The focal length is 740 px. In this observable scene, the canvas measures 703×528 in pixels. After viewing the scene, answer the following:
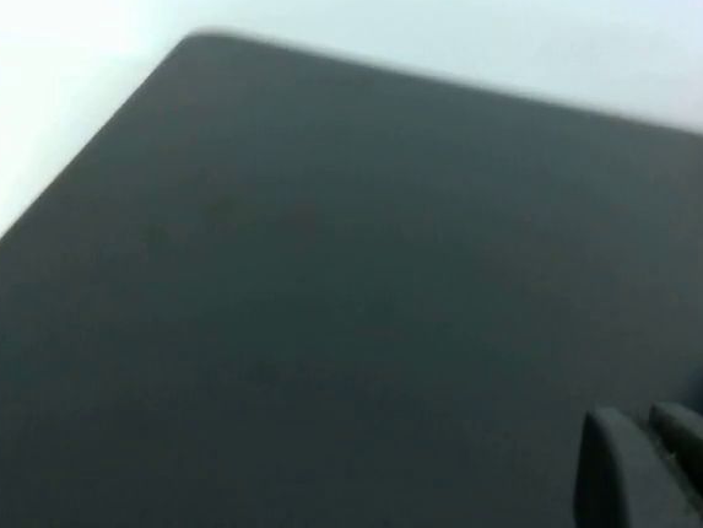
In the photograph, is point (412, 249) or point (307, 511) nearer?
point (307, 511)

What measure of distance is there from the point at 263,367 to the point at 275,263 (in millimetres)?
67

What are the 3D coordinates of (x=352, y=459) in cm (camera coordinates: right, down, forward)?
(0.0, 6.9, 26.2)

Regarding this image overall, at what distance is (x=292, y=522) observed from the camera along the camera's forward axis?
0.789 ft

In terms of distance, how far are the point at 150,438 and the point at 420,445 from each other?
0.096 metres

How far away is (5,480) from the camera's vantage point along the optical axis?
241 millimetres

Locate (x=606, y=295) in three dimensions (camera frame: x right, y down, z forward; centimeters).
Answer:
(12.4, 1.5, 36.2)

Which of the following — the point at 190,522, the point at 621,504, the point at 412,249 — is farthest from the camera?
the point at 412,249

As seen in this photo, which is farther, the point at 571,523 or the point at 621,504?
the point at 571,523

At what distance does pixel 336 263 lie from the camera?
0.352m

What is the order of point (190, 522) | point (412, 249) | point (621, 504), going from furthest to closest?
point (412, 249), point (190, 522), point (621, 504)

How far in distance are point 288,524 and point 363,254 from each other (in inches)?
5.98

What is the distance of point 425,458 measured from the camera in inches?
10.48

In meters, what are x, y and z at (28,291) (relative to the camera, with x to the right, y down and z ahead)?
(-0.133, 0.011, 0.308)

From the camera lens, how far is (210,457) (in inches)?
10.09

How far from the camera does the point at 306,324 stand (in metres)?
0.315

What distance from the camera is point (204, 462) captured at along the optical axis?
255 millimetres

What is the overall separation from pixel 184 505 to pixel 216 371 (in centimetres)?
6.0

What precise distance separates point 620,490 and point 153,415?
8.23 inches

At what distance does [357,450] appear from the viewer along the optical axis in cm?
26.5

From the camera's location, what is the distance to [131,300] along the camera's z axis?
1.031ft

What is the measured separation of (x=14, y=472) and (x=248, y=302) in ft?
0.372
